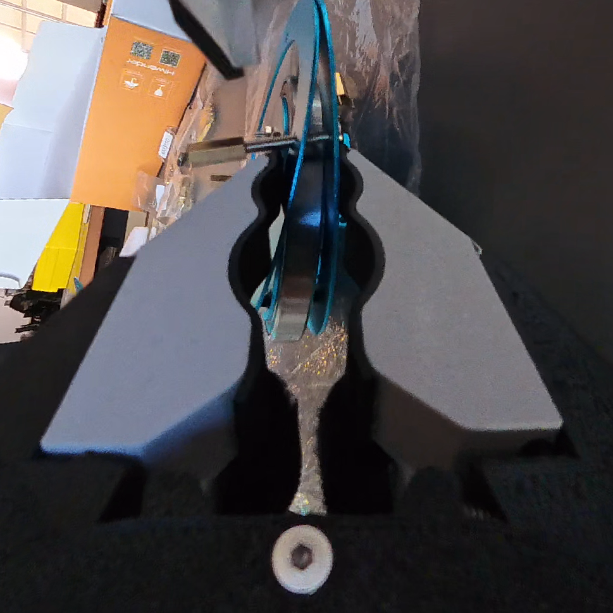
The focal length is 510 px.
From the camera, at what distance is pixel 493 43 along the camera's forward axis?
135mm

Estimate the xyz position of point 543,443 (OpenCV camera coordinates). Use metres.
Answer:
(0.030, 0.016, 0.069)

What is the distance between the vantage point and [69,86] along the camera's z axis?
83.6 cm

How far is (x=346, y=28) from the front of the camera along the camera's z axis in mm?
210

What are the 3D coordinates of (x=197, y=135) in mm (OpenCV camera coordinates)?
(-92, -149, 414)

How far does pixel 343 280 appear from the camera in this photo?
0.184m

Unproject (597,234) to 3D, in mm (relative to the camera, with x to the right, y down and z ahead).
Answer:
(63, -17, 108)

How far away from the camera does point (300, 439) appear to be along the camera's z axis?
8.33 inches

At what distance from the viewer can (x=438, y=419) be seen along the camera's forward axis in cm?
7.1

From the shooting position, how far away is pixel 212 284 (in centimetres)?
9.0

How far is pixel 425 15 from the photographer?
0.162 meters

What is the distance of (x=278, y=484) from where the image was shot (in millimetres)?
199
